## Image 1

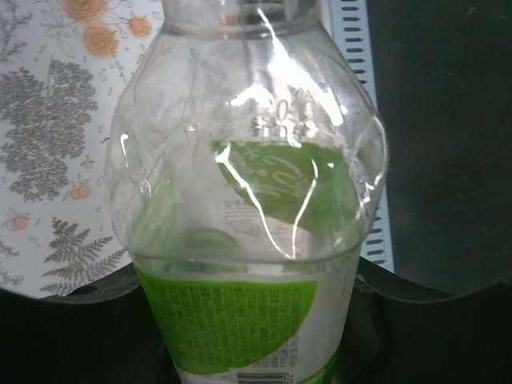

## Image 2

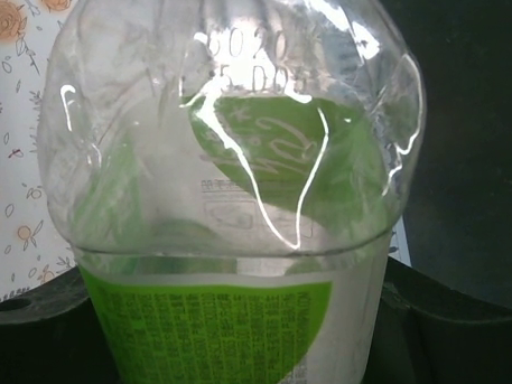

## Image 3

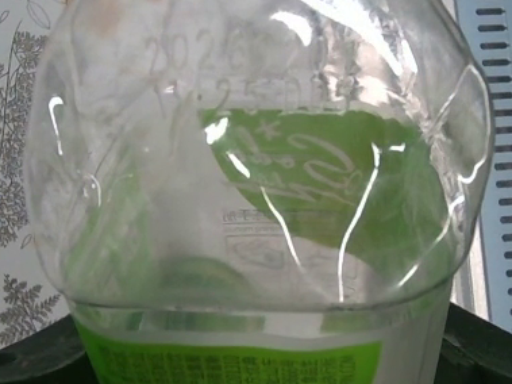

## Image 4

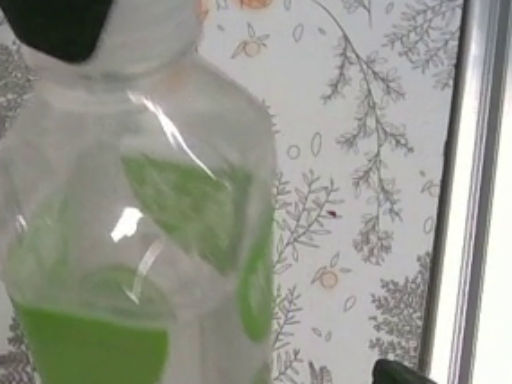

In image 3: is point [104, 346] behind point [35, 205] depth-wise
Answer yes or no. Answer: no
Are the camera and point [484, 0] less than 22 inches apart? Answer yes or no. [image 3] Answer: yes
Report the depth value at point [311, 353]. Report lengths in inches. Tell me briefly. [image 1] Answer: Estimated at 3 inches.
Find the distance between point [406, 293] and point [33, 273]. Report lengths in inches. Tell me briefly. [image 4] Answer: Close to 9 inches.
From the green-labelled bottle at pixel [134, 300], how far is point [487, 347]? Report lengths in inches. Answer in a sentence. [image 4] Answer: The distance is about 9 inches.
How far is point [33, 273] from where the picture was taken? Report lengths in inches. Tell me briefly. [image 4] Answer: 5 inches.
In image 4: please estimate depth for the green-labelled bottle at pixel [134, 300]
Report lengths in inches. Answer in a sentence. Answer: It's 5 inches away.
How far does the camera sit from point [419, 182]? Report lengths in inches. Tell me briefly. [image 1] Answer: Looks like 13 inches.
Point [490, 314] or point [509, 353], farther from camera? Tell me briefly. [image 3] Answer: Point [490, 314], I'd say.
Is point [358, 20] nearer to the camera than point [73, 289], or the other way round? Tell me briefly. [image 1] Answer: Point [73, 289], by the look of it.
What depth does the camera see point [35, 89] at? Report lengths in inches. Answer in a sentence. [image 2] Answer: It's about 11 inches away.
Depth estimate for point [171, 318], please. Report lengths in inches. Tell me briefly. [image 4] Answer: Somewhere near 5 inches.
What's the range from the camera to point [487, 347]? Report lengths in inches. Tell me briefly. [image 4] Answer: Around 13 inches.
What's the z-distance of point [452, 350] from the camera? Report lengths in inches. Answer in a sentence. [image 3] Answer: I'd say 3 inches.
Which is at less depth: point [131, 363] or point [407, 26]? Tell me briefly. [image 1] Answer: Point [131, 363], I think.
